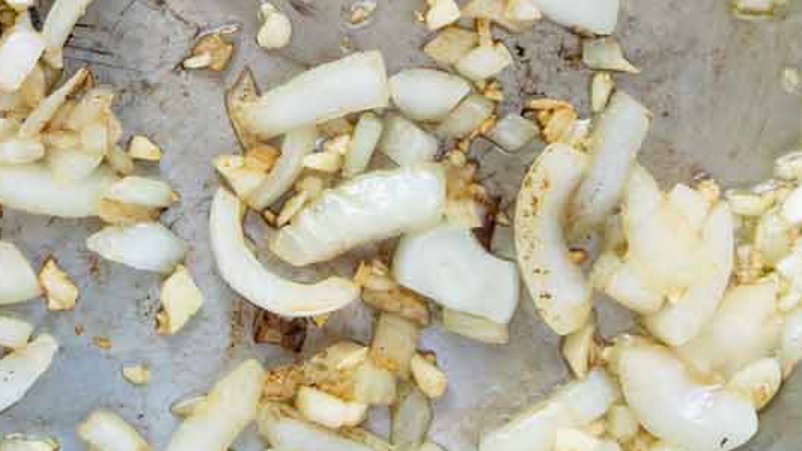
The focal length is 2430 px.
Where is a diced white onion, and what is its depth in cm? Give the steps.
Pixel: (549, 239)
Opposite edges: (545, 148), (557, 332)
Span in the image = sqrt((557 - 545)^2 + (332 - 148)^2) = 184 px
True span: about 3.2 cm
Distance = focal length * true span / span in the image = 2430 * 3.2 / 184 = 42.3 cm
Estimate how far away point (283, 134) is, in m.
0.419
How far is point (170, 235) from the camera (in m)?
0.420
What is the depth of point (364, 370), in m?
0.422
